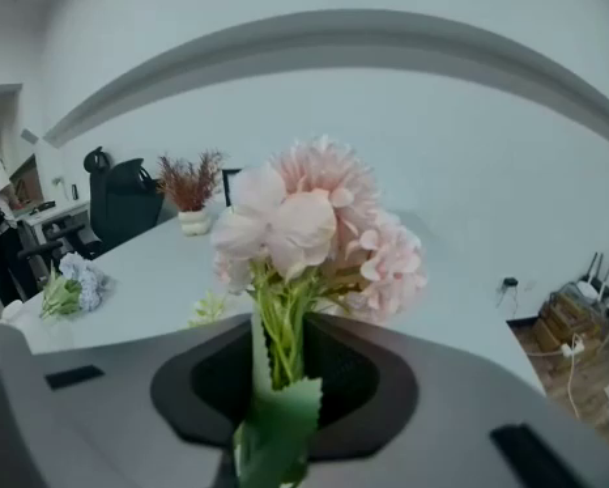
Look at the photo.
### Less than 30 centimeters between the lens and the point at <309, 51>? (yes/no)
no

### In this picture, how far from the camera is the point at <279, 128>? In centimetres, please. Digits only.
73.0

### Distance from the point at <309, 51> to the point at <461, 314>? In centimetres, please. Digits only.
95.6

